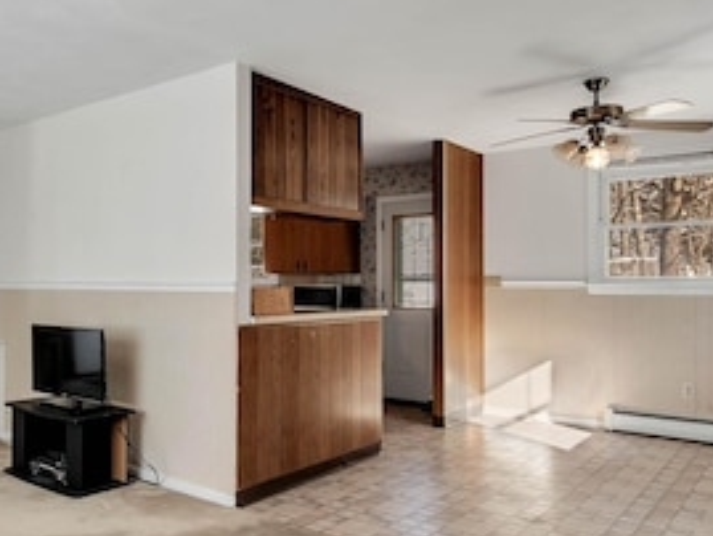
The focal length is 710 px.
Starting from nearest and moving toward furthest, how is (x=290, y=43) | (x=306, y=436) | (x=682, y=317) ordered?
(x=290, y=43)
(x=306, y=436)
(x=682, y=317)

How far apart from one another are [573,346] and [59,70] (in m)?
4.82

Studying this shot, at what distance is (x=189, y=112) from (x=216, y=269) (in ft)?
3.16

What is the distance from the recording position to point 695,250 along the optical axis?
6.38 m

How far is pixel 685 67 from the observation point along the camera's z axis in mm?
4569

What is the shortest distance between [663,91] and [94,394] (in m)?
4.07

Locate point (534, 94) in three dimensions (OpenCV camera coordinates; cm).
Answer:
(105, -112, 497)

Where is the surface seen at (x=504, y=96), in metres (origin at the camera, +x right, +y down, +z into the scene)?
(0.89, -1.12, 5.01)

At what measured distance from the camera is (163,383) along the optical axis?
4186 mm

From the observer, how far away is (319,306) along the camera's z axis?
5919 millimetres

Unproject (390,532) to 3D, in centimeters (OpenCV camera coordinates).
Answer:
(12, 130, 363)

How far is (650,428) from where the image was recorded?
20.7 feet

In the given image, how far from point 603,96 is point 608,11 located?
5.34 feet

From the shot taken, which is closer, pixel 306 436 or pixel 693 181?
pixel 306 436

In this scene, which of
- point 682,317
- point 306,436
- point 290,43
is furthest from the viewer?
point 682,317

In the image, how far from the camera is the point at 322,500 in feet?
13.4

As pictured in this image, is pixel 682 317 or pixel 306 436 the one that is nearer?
pixel 306 436

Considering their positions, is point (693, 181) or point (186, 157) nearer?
point (186, 157)

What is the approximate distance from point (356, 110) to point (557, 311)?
2.72 m

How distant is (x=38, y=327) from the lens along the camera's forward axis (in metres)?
4.27

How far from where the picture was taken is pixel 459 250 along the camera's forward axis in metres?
6.65

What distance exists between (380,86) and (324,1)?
150 centimetres

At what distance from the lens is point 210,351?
3.99 m
